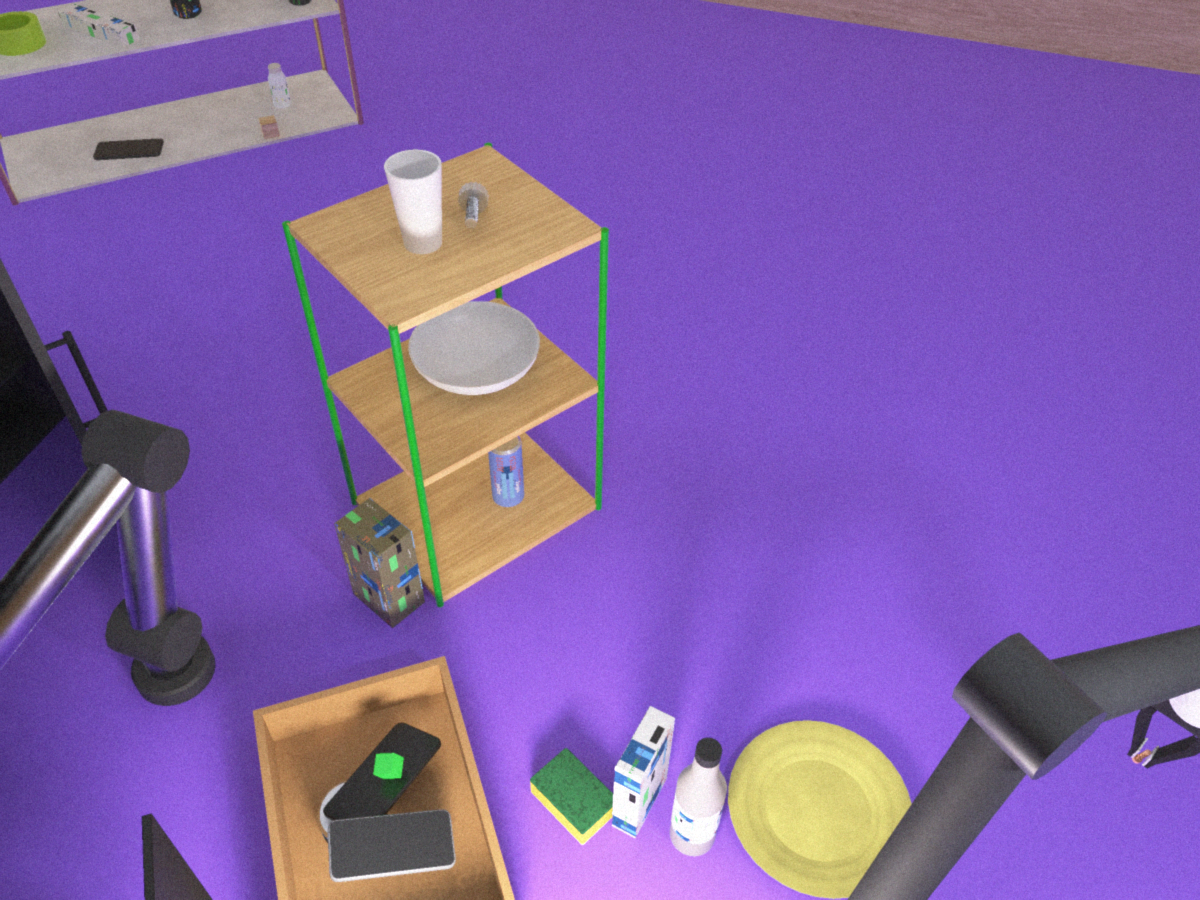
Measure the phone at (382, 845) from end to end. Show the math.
Actual size ≈ 14.9 cm
Endpoints: (328, 852), (452, 838)
Size in pixels = √((452 − 328)² + (852 − 838)²) = 125 px
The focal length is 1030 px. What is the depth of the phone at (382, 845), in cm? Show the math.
Distance from the camera = focal length × actual size / size in pixels = 1030 × 14.9 / 125 = 122.8 cm
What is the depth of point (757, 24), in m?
2.952
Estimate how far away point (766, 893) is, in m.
1.286
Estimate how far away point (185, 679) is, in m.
1.440
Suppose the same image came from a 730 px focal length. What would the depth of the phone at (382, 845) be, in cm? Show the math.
Distance from the camera = focal length × actual size / size in pixels = 730 × 14.9 / 125 = 87.0 cm
